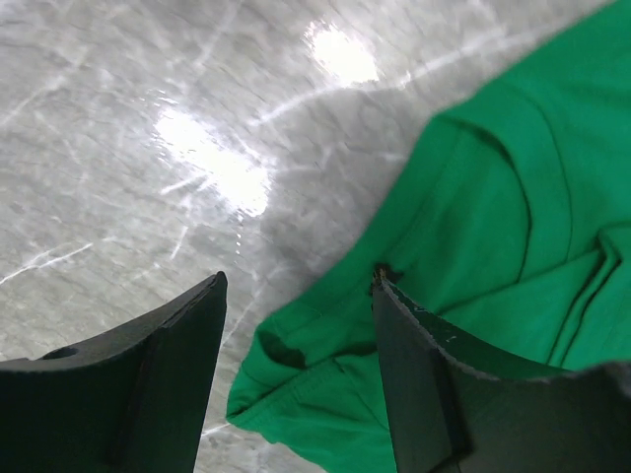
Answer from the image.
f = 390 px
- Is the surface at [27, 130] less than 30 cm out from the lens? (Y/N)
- Y
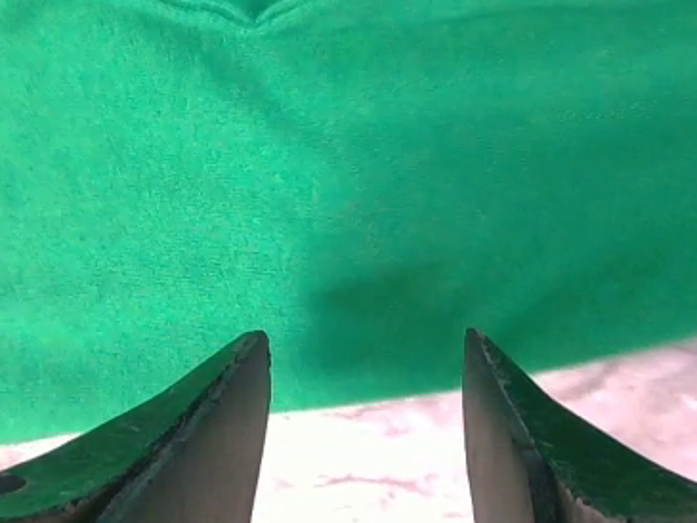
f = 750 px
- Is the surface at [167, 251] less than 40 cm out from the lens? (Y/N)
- Y
